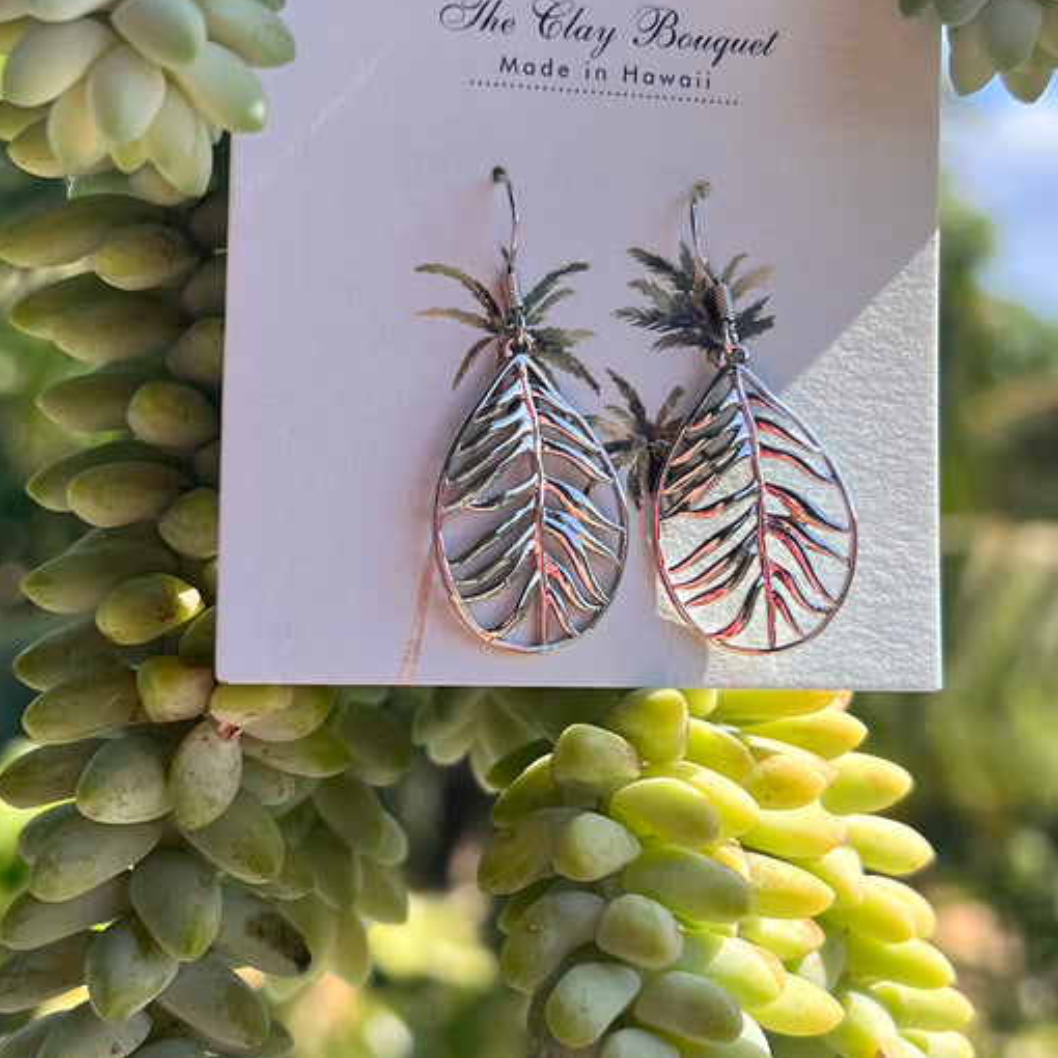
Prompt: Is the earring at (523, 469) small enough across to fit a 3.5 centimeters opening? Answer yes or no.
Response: yes

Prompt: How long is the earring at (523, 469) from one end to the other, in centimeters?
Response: approximately 4.4 centimeters

